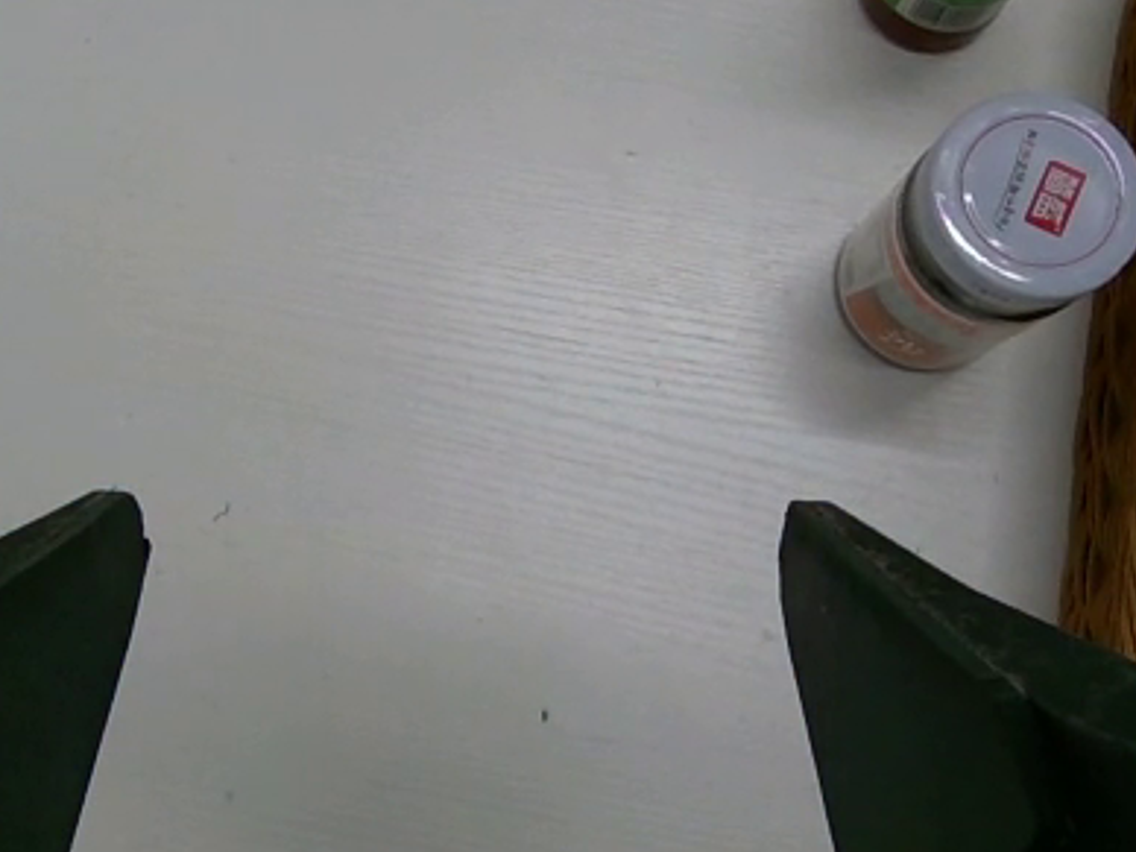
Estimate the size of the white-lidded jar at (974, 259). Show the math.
Real span ≈ 10.3 cm
Edges: (879, 355), (1110, 123)
Span in pixels = sqrt((1110 - 879)^2 + (355 - 123)^2) = 327 px
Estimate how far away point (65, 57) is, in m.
0.430
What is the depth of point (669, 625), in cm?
38.7
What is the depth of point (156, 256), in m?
0.413
